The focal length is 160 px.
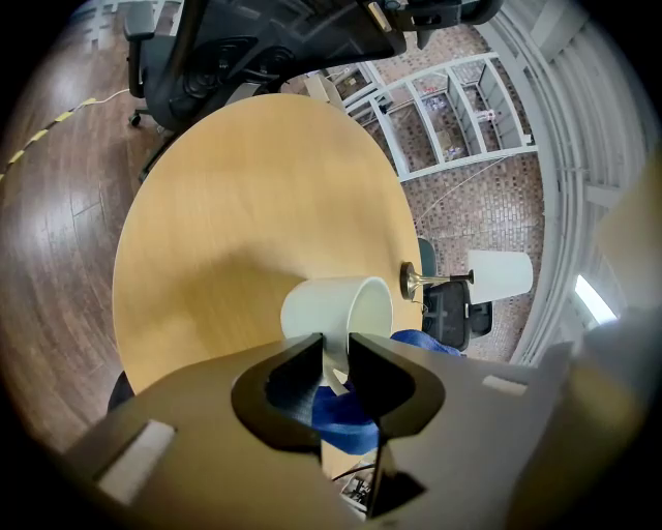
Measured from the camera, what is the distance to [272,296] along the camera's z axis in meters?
0.150

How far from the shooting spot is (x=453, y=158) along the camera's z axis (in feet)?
3.814

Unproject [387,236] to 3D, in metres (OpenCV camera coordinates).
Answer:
(0.146, -0.063, 0.405)

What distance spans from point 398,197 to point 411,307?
43.2cm

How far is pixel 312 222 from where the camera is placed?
20.2cm

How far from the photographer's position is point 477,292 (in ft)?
1.099

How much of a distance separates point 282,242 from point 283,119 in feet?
0.593

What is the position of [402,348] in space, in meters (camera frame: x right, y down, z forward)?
(0.037, 0.047, 0.073)

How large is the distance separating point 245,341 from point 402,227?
0.576 meters

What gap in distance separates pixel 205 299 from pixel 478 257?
1.837 ft

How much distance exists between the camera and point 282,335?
152 millimetres

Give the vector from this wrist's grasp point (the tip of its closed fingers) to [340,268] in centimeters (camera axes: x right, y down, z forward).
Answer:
(0.4, -4.0, 12.9)

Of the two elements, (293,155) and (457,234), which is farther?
(457,234)

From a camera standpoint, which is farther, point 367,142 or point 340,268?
point 367,142

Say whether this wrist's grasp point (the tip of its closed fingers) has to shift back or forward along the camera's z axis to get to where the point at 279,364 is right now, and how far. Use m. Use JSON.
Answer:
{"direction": "back", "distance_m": 0.050}

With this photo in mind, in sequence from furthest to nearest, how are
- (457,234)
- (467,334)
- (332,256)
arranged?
1. (457,234)
2. (467,334)
3. (332,256)

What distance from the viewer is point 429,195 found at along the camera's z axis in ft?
6.000

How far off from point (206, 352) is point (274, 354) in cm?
8.3

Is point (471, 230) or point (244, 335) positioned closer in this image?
point (244, 335)

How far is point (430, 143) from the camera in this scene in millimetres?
1490

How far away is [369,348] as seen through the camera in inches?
3.07

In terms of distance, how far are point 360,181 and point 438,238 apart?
2.240m

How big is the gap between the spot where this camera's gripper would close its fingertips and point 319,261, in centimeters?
11.2

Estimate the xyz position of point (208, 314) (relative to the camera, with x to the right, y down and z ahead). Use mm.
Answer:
(-101, 44, 103)

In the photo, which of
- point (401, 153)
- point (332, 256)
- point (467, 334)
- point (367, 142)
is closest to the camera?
point (332, 256)

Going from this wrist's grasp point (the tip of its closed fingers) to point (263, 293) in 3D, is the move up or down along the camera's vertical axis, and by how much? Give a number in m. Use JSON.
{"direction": "up", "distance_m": 0.021}

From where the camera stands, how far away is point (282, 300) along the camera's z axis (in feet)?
0.520
